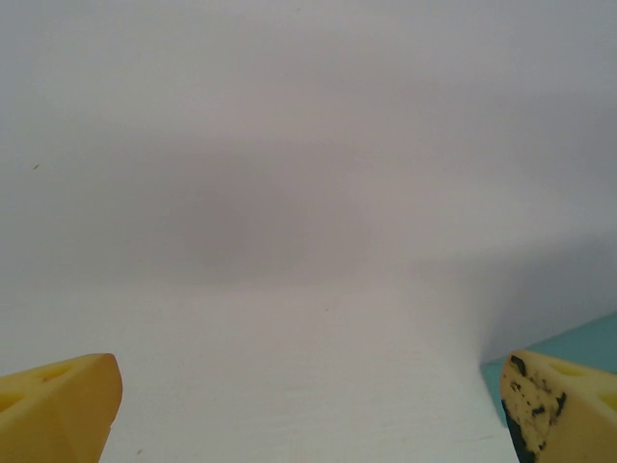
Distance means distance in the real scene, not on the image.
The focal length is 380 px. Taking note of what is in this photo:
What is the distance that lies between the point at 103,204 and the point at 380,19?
0.27m

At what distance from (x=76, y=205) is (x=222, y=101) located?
0.12m

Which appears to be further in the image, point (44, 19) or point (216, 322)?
point (44, 19)

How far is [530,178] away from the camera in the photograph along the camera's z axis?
30.8cm

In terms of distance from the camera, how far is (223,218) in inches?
9.71

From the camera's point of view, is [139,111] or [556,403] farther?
[139,111]

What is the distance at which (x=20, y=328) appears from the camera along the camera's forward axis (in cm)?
20.6

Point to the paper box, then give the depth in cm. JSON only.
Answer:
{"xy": [590, 337], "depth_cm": 27.6}

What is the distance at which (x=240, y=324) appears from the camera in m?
0.23

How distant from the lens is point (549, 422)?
2.95 inches

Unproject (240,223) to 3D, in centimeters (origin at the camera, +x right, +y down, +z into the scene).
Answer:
(-4.2, -0.5, 24.8)

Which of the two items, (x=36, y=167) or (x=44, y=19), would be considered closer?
(x=36, y=167)

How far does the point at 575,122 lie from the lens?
1.105 feet

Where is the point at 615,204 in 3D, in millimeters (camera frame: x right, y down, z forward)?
(264, -23, 318)

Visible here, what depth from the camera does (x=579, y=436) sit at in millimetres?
67

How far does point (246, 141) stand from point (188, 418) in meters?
0.18

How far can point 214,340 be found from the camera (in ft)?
0.73

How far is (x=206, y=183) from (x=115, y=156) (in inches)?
2.39
